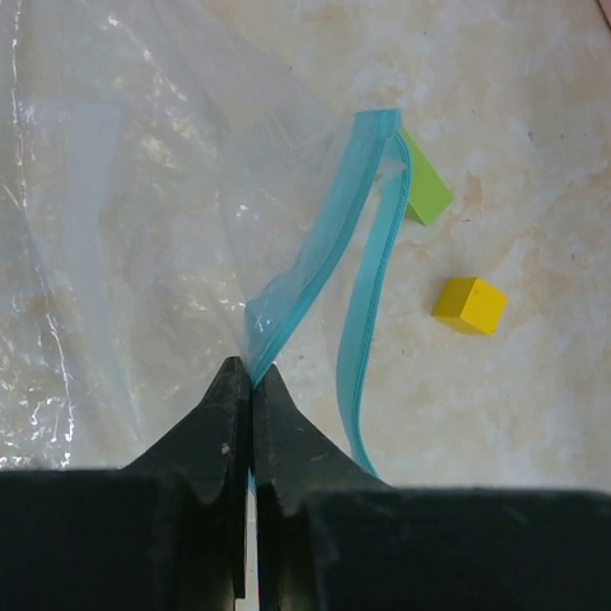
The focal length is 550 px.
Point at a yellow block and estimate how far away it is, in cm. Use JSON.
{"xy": [471, 306], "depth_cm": 30.0}
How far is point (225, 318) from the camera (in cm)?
28.3
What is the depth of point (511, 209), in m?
0.34
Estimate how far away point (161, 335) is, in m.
0.27
